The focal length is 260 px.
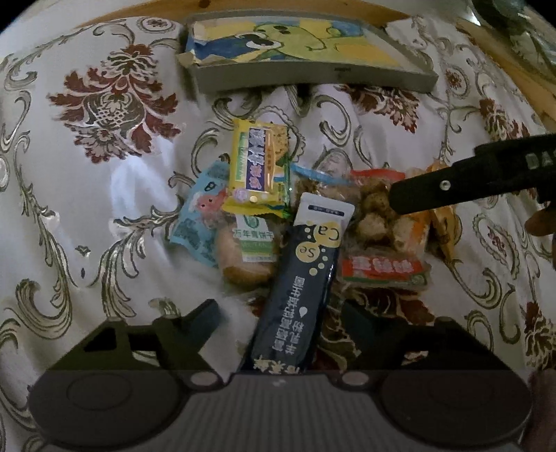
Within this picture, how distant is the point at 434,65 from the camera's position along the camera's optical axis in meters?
0.304

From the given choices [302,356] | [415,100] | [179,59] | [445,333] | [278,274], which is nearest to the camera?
[445,333]

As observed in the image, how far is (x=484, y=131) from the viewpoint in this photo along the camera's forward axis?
0.279 meters

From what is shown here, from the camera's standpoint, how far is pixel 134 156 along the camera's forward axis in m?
0.206

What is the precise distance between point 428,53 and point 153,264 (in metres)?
0.523

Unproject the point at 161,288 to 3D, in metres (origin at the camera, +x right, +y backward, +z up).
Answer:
(-0.084, -0.167, -0.033)

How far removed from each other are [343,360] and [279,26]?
20.35 inches

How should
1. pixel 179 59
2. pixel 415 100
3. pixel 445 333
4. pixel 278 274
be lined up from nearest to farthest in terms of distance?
pixel 445 333, pixel 278 274, pixel 179 59, pixel 415 100

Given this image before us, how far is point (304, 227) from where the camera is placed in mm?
189

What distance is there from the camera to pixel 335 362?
0.516 ft

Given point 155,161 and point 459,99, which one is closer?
point 155,161

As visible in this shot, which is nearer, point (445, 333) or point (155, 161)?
point (445, 333)

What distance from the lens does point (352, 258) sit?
182 mm

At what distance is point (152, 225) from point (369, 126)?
25.6cm

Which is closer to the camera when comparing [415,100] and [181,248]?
[181,248]

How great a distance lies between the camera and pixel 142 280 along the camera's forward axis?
0.540 feet

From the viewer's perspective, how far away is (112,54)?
0.663 feet

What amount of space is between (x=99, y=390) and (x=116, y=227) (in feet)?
0.503

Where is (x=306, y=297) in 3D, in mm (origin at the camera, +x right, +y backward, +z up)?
(17, -162, -36)

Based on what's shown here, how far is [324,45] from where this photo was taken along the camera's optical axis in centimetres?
33.5

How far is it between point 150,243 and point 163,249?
1.1 centimetres

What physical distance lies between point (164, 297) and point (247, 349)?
2.71 inches

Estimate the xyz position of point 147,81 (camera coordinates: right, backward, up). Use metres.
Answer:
(-0.153, -0.224, 0.183)
